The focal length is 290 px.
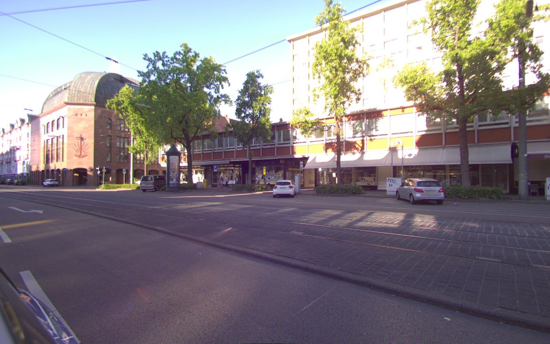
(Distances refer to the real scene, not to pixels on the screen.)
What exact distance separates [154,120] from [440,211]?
35.2 metres

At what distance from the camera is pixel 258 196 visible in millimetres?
26000

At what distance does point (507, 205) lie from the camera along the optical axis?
1599cm

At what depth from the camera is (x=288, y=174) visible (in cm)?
3723

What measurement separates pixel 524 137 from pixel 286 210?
55.4 feet

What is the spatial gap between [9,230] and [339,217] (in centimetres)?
995

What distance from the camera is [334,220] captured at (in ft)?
30.5

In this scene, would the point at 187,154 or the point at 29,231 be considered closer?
the point at 29,231

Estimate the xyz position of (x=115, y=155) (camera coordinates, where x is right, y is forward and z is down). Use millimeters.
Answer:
(-33012, 60929, -3211)

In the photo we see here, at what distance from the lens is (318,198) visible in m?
23.0

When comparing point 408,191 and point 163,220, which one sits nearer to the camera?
point 163,220

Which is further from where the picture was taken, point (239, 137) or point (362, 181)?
point (239, 137)

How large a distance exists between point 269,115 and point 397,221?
2388 cm

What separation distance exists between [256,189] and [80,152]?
4519 centimetres

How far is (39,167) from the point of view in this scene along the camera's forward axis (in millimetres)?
68136

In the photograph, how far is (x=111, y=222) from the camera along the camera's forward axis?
9465 millimetres

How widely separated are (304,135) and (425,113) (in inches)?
436

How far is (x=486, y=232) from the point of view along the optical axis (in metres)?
7.10

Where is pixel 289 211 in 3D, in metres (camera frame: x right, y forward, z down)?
(0.80, 12.06, 1.65)

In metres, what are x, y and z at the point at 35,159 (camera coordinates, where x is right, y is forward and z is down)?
(-62.25, 75.52, -2.93)

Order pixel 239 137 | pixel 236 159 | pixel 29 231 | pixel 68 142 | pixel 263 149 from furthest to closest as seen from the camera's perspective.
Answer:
1. pixel 68 142
2. pixel 236 159
3. pixel 263 149
4. pixel 239 137
5. pixel 29 231

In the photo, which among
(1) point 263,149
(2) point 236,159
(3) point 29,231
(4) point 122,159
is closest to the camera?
(3) point 29,231

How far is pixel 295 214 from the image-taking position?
11085 millimetres
